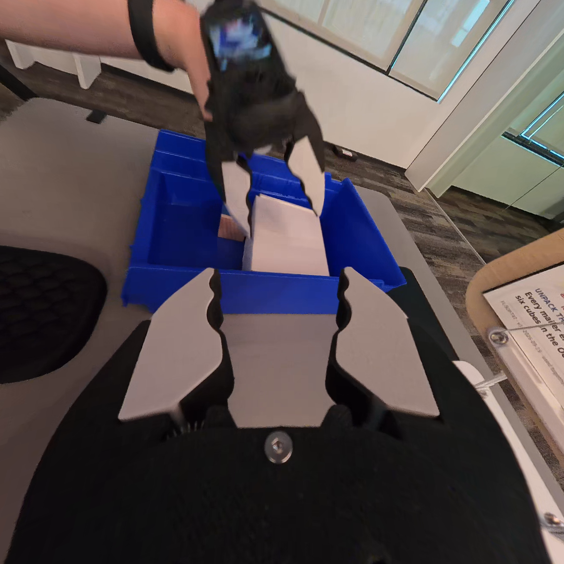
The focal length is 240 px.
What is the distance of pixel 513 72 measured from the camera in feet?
6.983

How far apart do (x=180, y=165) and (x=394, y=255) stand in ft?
1.393

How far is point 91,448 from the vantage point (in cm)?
5.4

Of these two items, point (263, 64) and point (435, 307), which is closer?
point (263, 64)

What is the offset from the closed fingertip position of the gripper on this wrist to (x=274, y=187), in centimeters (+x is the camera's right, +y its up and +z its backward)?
(-1.0, 14.3, -22.8)

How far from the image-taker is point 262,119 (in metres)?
0.128

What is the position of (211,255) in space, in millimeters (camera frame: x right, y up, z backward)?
(-99, 37, -330)

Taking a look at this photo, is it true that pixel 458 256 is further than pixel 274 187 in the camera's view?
Yes

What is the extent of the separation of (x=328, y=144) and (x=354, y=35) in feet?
2.895

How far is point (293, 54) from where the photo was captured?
208.0cm

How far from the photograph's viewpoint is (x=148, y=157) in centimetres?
40.7

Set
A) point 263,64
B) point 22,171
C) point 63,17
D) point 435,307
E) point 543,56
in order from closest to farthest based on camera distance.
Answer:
point 263,64, point 63,17, point 22,171, point 435,307, point 543,56

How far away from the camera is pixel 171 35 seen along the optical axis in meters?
0.209

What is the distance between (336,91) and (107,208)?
2.810 metres

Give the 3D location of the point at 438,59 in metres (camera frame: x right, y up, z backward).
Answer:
(1.513, 2.146, -2.285)

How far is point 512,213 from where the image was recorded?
387.2 cm

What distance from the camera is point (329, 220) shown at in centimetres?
41.4

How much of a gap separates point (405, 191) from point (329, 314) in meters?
3.036

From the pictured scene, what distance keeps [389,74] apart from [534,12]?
1.178 m

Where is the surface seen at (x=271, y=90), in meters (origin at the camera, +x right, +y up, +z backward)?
(-0.005, 0.097, -0.120)

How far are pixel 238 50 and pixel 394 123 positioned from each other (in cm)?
328.5

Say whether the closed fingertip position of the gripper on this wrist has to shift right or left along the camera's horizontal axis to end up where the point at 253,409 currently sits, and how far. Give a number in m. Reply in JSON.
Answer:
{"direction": "left", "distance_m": 0.028}

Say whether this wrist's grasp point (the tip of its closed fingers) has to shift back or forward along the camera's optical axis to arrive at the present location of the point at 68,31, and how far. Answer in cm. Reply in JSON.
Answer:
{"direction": "forward", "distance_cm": 7.2}

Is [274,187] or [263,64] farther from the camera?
[274,187]

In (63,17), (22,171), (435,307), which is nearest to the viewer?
(63,17)

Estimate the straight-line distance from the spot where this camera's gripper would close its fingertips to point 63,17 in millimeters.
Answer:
303

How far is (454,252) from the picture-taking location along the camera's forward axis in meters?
2.297
